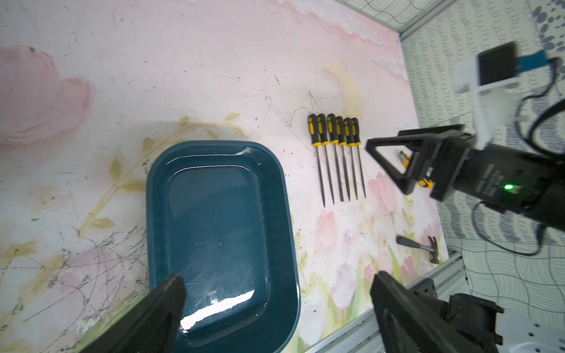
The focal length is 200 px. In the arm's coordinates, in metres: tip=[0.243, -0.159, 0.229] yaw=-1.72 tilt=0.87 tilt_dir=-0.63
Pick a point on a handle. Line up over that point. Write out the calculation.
Handle: pixel (316, 143)
Where the gripper would land: (206, 250)
Offset right in the picture ≈ 0.197 m
Offset up in the picture ≈ 0.182 m
Picture right, in the arm's axes = (cos(yaw), sin(yaw)) = (cos(-1.72), sin(-1.72)) = (-0.149, -0.989)
Picture up, in the arm's axes = (-sin(yaw), cos(yaw)) = (0.989, -0.149)
Move = offset right * picture right + offset up * picture up = 0.197 * (-0.149, -0.989) + 0.182 * (0.989, -0.149) = (0.151, -0.222) m
New position = tip + move = (0.243, -0.159) + (0.151, -0.222) = (0.394, -0.381) m
Length of the move = sqrt(0.151^2 + (-0.222)^2) = 0.268 m
Already lined up (within 0.02 m)? 0.268 >= 0.02, so no
